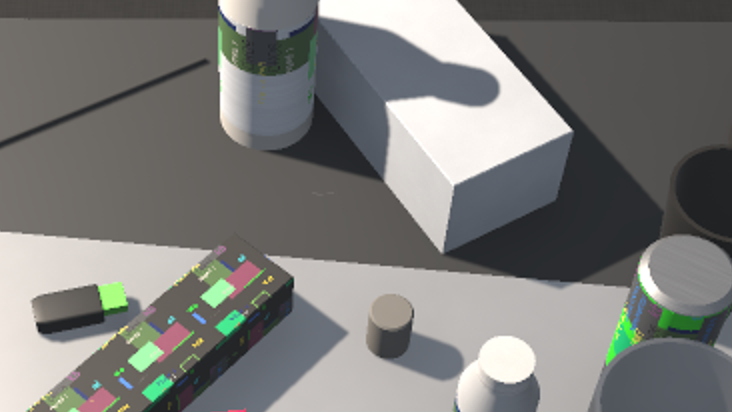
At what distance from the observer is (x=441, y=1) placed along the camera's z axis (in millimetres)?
1080

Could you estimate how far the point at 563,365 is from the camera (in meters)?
0.99

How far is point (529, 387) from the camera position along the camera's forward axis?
34.65 inches

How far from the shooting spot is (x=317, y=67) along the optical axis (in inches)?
43.14

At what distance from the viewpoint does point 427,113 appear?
1020 millimetres
